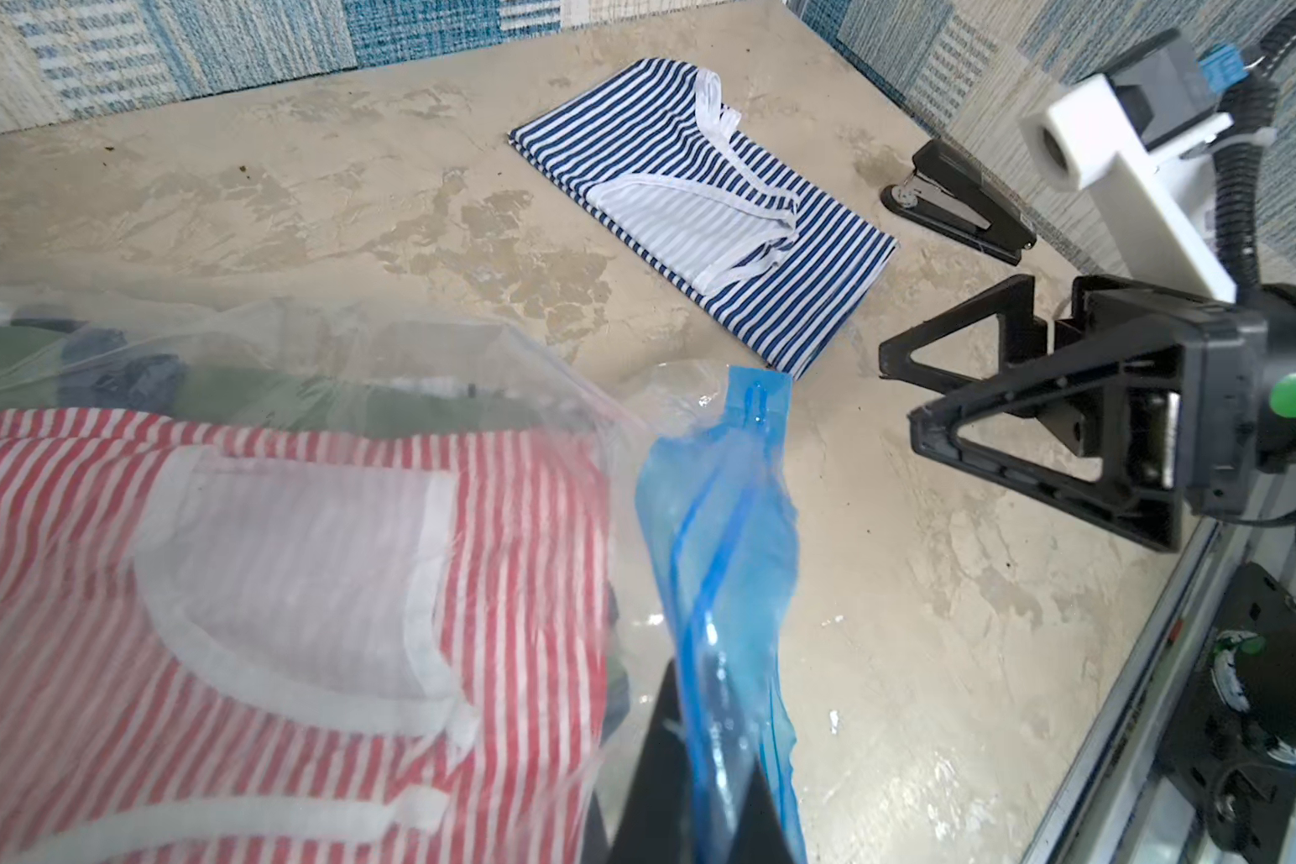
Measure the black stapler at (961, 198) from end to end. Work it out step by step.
Physical span ≈ 12.8 cm
Edges: (913, 174), (1034, 235)
Span in the image = √((1034 − 913)² + (235 − 174)²) = 136 px
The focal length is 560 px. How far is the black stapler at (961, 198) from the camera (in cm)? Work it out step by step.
Distance from the camera = focal length × physical span ÷ span in the image = 560 × 12.8 ÷ 136 = 52.7 cm
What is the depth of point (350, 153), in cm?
43.3
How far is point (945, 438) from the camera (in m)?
0.212
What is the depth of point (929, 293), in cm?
50.9
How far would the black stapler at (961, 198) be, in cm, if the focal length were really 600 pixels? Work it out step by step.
Distance from the camera = focal length × physical span ÷ span in the image = 600 × 12.8 ÷ 136 = 56.5 cm
